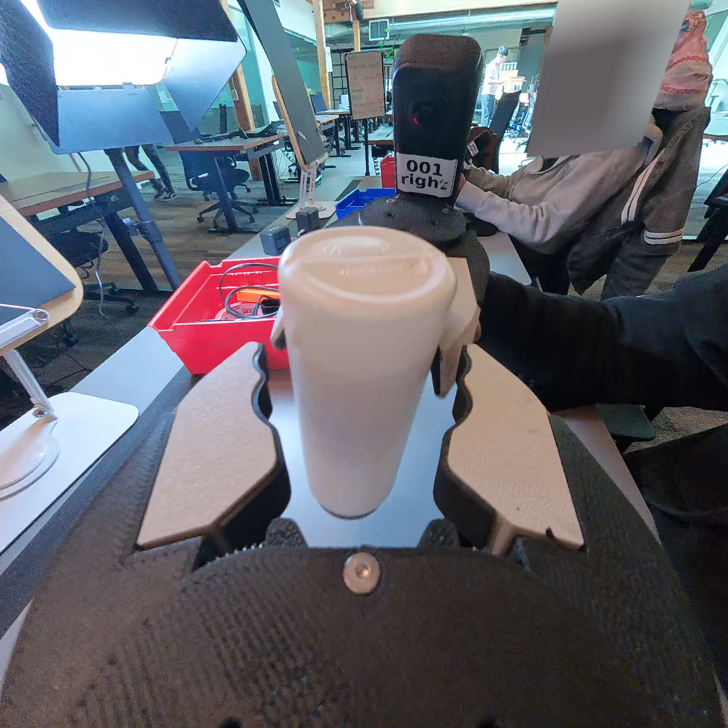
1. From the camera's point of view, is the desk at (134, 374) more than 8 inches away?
Yes
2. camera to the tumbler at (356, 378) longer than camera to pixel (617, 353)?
No
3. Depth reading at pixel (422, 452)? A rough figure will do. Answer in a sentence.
From where the picture was taken, pixel (422, 452) is about 14 inches away.
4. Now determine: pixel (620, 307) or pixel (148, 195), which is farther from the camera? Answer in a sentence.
Of pixel (620, 307) and pixel (148, 195), the one sitting further away is pixel (148, 195).
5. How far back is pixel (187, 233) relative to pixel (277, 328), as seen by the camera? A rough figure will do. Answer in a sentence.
The difference in camera distance, pixel (187, 233) minus pixel (277, 328), is 122 inches.
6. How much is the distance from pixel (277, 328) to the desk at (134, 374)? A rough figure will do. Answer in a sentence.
Measured in 3D, the distance from pixel (277, 328) to the desk at (134, 374) is 18 inches.
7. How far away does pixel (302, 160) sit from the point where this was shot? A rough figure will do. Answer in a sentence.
The picture puts pixel (302, 160) at a depth of 36 inches.
